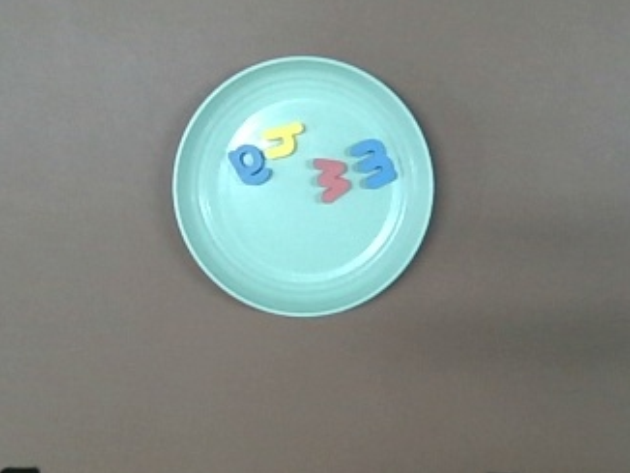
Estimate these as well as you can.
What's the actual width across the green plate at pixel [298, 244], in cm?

approx. 19.8 cm

